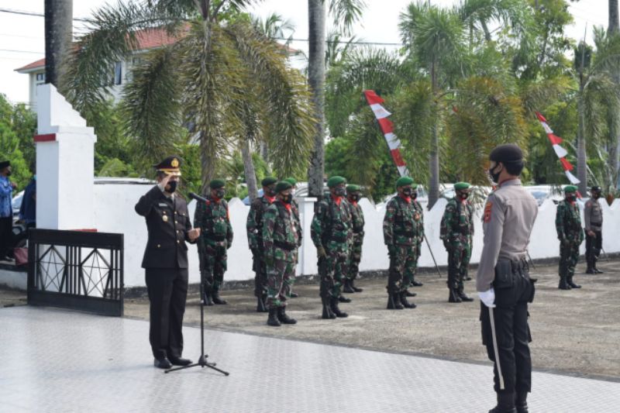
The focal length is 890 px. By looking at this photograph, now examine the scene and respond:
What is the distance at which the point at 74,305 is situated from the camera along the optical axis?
1241cm

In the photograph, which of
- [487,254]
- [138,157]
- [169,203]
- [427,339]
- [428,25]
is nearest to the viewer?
[487,254]

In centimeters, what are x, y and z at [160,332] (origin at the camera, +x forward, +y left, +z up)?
(833, 139, -118)

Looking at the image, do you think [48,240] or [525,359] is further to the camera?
[48,240]

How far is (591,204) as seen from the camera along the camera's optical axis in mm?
20297

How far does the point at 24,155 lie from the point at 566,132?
25.4 m

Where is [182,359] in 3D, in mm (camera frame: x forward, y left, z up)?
(8422, 1201, -1438)

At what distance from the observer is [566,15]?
3703 cm

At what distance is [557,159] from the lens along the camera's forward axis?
30.4 meters

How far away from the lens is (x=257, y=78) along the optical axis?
15.3m

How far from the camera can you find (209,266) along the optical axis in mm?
13547

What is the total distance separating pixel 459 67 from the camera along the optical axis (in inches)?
827

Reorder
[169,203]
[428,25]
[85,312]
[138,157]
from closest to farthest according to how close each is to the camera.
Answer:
[169,203] → [85,312] → [138,157] → [428,25]

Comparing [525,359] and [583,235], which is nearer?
[525,359]

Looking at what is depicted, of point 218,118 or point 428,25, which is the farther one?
point 428,25

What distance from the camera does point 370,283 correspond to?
1745cm

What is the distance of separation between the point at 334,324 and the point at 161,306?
149 inches

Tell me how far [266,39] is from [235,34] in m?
0.62

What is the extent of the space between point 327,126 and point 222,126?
10.8 m

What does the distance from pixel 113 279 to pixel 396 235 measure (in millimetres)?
4157

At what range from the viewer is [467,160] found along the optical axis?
20203mm

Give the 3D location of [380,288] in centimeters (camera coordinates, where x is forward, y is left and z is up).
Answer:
(1650, -131, -152)

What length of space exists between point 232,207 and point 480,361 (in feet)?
25.8
